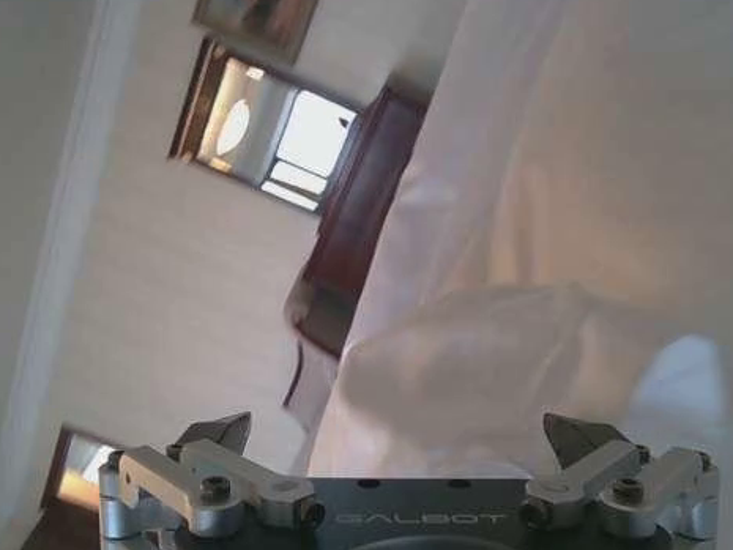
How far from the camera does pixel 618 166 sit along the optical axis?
0.39 m

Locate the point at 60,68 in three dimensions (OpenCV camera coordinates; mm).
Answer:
(-1594, -1078, 3224)

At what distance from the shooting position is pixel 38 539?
4.62 metres

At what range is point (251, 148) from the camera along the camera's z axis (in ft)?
11.78

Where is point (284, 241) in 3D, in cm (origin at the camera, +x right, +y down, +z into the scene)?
(-50.4, -20.4, 382.7)

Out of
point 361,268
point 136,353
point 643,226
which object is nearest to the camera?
point 643,226

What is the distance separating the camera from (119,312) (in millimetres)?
4106

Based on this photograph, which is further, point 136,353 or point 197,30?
point 136,353

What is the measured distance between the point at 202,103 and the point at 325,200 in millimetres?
883

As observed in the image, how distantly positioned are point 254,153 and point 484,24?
2.97 metres

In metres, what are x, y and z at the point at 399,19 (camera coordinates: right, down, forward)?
(0.177, -1.358, 3.292)

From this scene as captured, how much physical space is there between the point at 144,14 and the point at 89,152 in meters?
0.88

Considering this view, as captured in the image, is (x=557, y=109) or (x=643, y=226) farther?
(x=557, y=109)

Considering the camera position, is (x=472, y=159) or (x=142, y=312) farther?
(x=142, y=312)

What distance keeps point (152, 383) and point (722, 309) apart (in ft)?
14.50

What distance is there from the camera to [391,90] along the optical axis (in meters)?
3.00

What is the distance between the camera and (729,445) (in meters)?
0.25

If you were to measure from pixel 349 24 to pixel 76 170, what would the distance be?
1854 mm

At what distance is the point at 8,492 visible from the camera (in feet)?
15.71

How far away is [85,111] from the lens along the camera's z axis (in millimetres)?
3584

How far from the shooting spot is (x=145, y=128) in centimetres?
361.6

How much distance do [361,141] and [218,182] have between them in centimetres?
106.9

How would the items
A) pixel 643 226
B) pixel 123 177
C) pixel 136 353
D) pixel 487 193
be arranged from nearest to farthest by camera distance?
pixel 643 226
pixel 487 193
pixel 123 177
pixel 136 353
